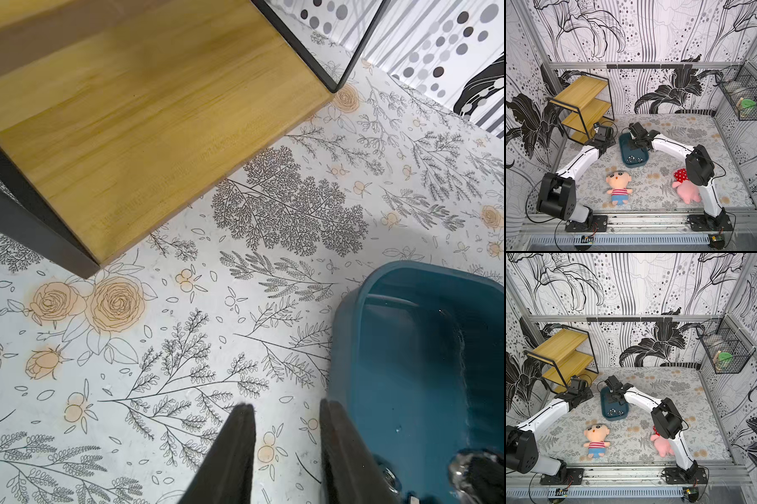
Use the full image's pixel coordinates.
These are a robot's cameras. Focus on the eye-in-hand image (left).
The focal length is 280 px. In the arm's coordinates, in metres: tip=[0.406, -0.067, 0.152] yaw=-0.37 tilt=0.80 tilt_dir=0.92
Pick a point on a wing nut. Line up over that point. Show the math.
Wing nut: pixel (459, 464)
Going straight down, the gripper lands at: (235, 374)
Error right in the image ≈ 0.127 m
Error up in the image ≈ -0.044 m
Image right, in the arm's axes = (cos(yaw), sin(yaw)) = (cos(-0.37), sin(-0.37)) = (0.932, -0.362)
Image up, in the arm's axes = (-sin(yaw), cos(yaw)) = (0.362, 0.932)
Move = error right × image right + error up × image up = 0.127 × (0.932, -0.362) + (-0.044) × (0.362, 0.932) = (0.102, -0.087) m
Goal = tip + move = (0.406, -0.067) + (0.102, -0.087) = (0.508, -0.154) m
Distance to move = √(0.102² + (-0.087)²) = 0.134 m
Already lined up (within 0.02 m)? 0.134 ≥ 0.02, so no
